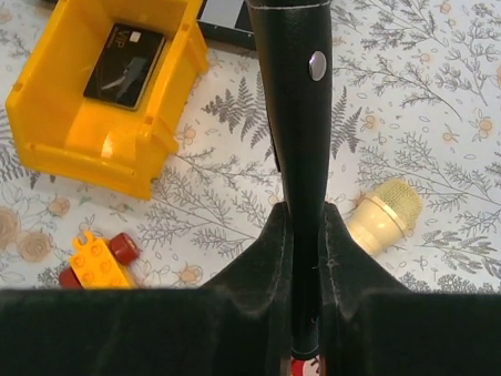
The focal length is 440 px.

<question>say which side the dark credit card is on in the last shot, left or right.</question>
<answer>left</answer>
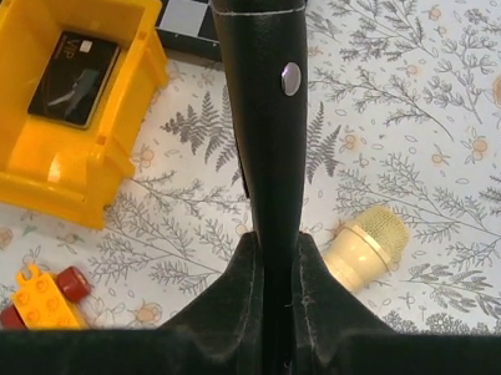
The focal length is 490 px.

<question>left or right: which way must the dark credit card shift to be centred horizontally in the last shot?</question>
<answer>right</answer>
